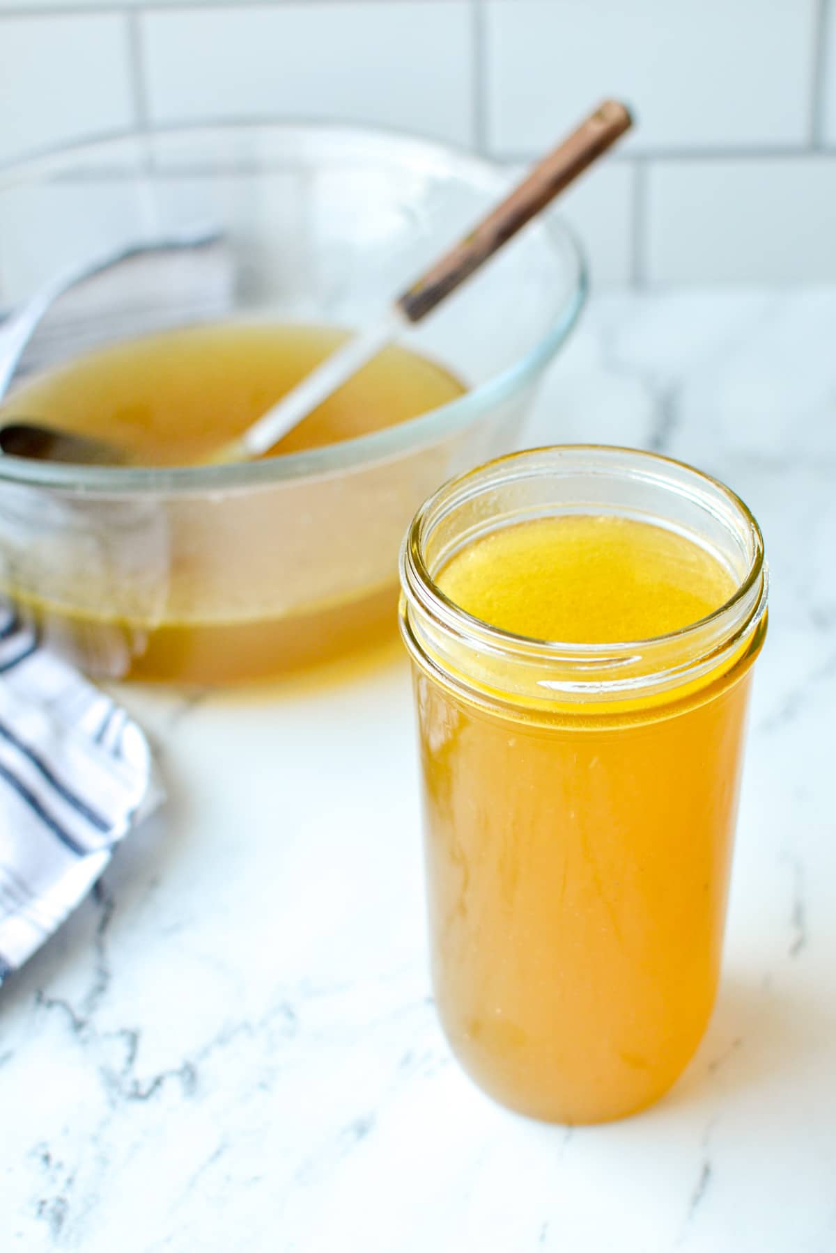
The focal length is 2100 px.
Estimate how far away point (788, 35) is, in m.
0.875
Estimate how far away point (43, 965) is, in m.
0.630
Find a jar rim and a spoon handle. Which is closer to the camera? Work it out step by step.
Jar rim: pixel (588, 654), depth ≈ 48.5 cm
Spoon handle: pixel (517, 208), depth ≈ 68.9 cm
Compare the depths: 48.5 < 68.9
Answer: jar rim
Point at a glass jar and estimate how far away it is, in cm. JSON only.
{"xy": [577, 797], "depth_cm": 51.3}
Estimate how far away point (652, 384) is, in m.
0.879
